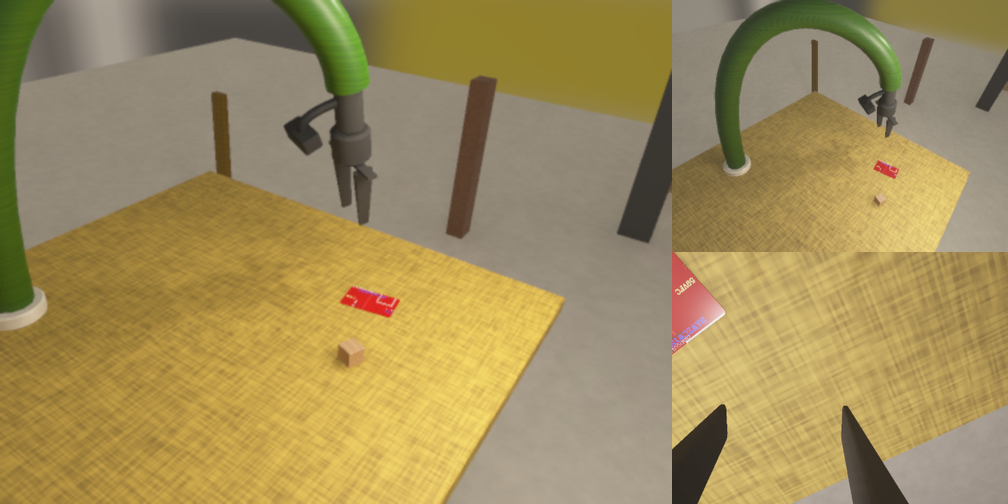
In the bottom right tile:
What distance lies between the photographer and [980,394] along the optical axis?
0.326 m

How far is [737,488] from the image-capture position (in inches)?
12.71

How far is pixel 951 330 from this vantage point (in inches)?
11.42

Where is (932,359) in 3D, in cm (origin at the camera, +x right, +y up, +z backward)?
(7.7, 1.6, -29.9)

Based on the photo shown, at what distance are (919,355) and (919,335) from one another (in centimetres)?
1.8

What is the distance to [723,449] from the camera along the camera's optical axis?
0.301 m

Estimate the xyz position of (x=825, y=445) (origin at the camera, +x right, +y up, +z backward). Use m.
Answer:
(-0.013, -0.060, -0.319)

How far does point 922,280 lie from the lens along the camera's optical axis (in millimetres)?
266

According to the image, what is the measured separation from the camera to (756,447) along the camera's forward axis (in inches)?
12.04

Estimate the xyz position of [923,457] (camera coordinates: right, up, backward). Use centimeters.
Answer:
(36.2, -34.5, -157.4)

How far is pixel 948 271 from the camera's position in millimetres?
267

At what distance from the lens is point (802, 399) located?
0.293 meters

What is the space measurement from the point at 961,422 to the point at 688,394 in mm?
240

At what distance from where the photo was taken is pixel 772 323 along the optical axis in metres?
0.259
